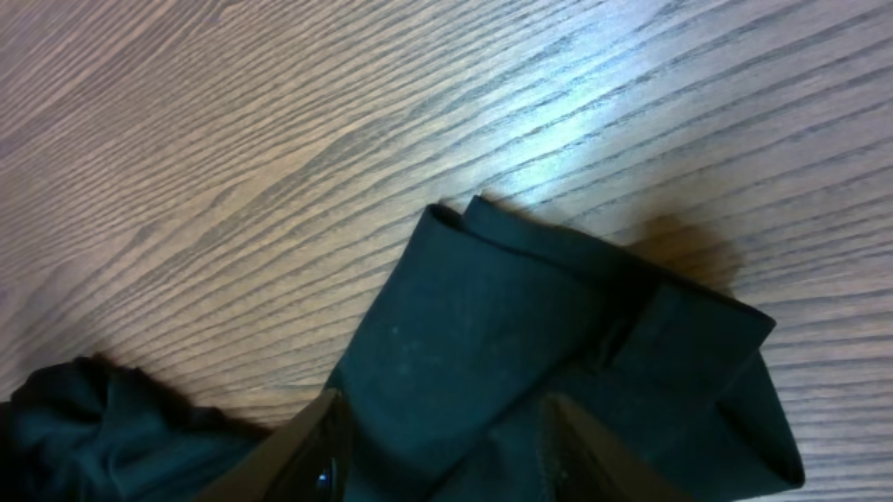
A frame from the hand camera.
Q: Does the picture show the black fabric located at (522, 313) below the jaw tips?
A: No.
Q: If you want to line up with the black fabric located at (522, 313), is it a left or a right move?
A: Right for the black fabric located at (522, 313).
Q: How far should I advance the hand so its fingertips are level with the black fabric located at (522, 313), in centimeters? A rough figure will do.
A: 10 centimeters in the pointing direction.
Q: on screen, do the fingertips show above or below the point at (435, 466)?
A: The fingertips appear above the point at (435, 466) in the shot.
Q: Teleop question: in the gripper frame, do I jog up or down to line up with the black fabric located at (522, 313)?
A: Go down.
